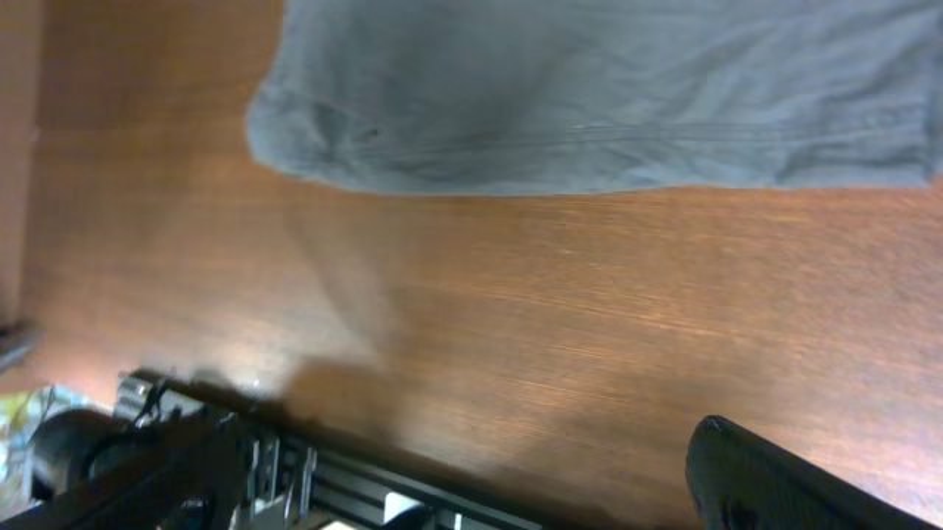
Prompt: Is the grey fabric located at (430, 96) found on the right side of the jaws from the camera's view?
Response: No

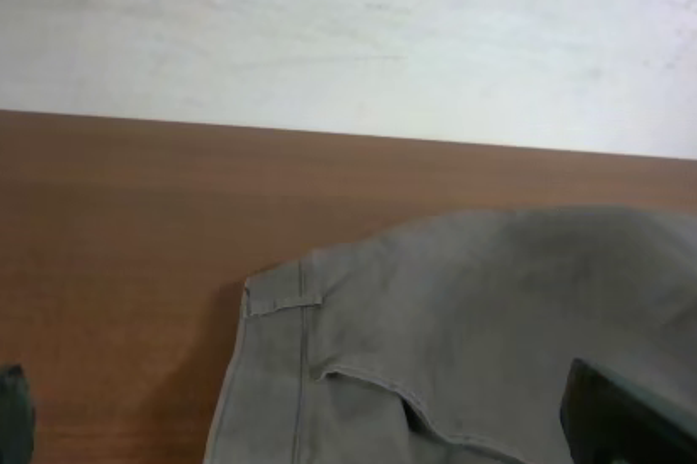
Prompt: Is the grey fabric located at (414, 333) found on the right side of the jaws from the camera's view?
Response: Yes

